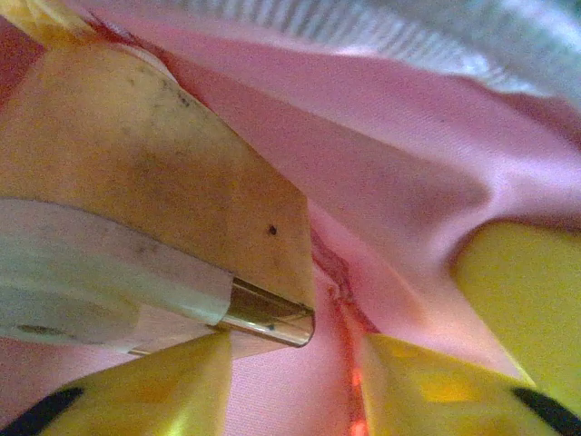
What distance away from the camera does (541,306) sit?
0.061 m

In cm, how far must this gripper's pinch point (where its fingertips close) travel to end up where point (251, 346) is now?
1.1

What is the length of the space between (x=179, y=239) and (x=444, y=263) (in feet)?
0.188

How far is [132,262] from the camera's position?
0.207ft

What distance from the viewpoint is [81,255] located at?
0.061 metres

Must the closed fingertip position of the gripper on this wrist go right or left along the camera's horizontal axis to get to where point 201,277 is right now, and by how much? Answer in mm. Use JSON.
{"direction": "left", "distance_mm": 19}

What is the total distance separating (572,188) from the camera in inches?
2.39

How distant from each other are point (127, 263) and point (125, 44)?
46mm

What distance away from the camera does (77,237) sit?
0.199 ft

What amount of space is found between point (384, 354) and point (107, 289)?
5.7cm

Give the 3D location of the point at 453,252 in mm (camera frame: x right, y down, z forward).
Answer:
(36, 7, 77)

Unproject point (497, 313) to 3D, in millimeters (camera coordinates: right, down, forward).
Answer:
(39, 17, 66)

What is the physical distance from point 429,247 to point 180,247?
5.3 centimetres

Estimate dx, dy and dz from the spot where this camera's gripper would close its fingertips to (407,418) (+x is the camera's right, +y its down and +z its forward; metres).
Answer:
(0.019, -0.001, -0.033)

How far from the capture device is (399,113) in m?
0.062

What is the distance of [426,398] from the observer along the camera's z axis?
0.062 meters

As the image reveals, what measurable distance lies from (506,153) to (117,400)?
0.259ft

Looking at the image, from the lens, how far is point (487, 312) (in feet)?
0.223

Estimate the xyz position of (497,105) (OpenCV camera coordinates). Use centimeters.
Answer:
(3.4, -1.9, 5.9)

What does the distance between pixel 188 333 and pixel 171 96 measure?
5.4cm

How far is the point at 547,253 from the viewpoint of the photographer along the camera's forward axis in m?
0.061
